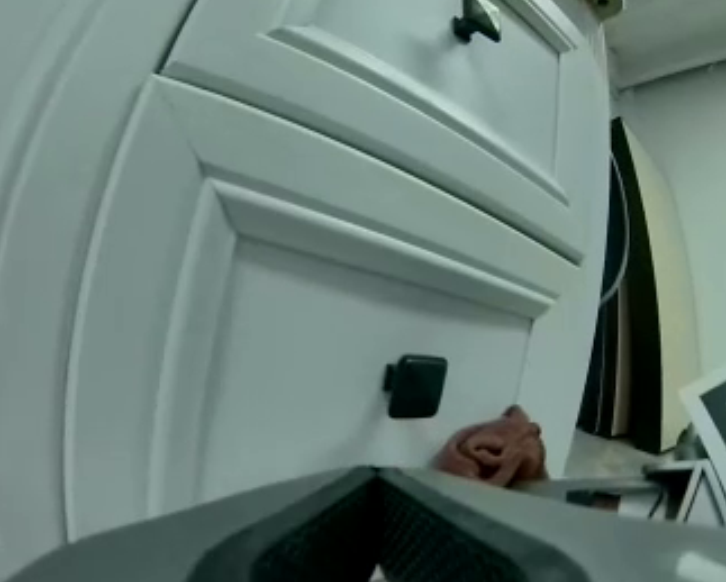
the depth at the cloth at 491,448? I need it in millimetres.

178 mm.

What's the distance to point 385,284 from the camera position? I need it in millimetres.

161 mm.

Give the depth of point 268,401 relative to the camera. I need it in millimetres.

136 mm.

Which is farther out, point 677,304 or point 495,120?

Point 677,304.

